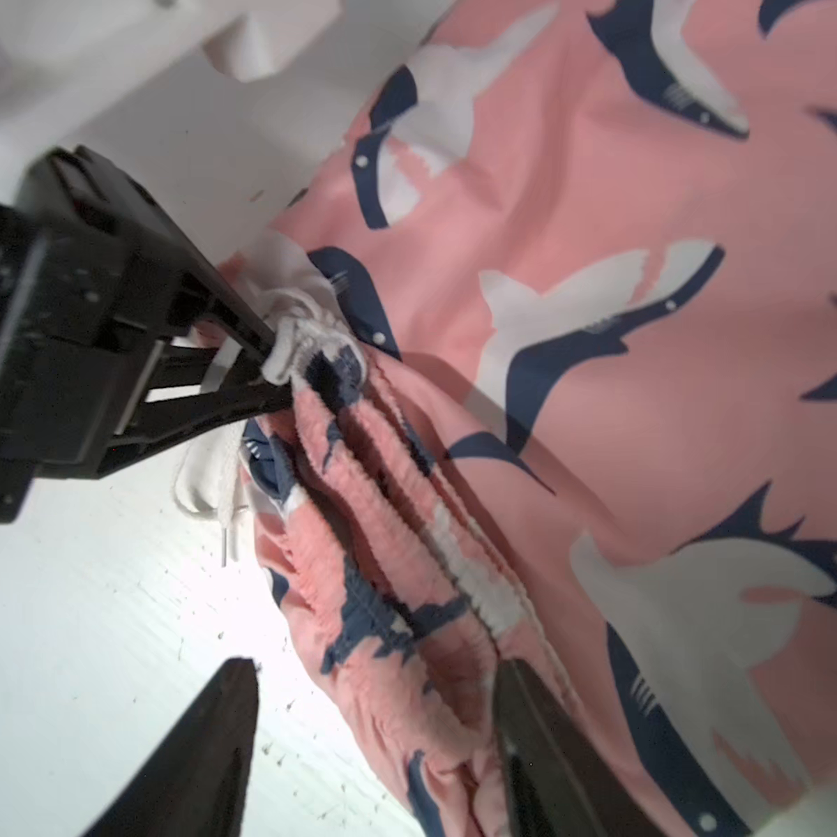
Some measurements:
1. Would turning the camera to the right make the drawstring @ (208, 471) drift toward the edge of the frame?
yes
2. If this photo were rotated 90 degrees clockwise, would the drawstring @ (208, 471) end up nearer the top or bottom?
top
